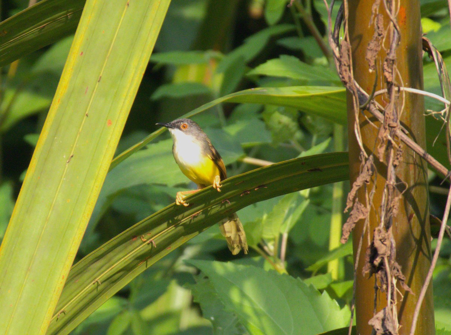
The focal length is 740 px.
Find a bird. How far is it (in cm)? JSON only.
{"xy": [203, 172], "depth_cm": 57.2}
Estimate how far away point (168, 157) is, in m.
0.563
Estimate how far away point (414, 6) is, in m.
0.320
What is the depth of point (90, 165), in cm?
30.0
